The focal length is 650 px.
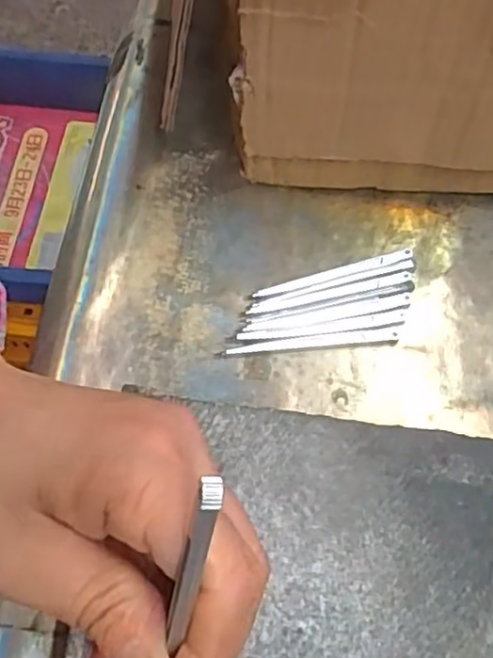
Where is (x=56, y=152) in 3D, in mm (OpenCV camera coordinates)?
(-207, -195, 733)

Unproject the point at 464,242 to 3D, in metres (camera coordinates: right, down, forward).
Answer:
(0.125, -0.050, 0.363)

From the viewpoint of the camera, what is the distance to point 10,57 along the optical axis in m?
0.70

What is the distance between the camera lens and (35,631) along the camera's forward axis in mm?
274

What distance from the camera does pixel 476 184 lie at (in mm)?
362

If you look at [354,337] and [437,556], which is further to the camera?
[354,337]

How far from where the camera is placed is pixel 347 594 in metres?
0.23

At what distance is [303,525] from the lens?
0.785 ft

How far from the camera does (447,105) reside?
0.30 metres

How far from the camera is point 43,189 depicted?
70.6 cm

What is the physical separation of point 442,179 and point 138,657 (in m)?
0.29

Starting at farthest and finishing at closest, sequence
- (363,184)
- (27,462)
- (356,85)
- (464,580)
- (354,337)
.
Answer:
(363,184)
(354,337)
(356,85)
(464,580)
(27,462)

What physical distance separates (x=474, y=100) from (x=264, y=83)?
100 mm

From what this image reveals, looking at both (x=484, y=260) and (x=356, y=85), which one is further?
(x=484, y=260)

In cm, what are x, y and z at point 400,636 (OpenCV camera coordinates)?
(5.3, 10.5, 22.2)

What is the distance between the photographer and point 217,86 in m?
0.41

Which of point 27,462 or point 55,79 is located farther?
point 55,79

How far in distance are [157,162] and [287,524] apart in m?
0.23

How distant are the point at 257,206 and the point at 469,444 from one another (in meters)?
0.19

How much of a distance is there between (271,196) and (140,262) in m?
0.09

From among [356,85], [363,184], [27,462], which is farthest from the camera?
[363,184]

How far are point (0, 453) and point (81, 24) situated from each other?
1169 millimetres

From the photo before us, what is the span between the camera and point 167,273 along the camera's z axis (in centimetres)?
35.3
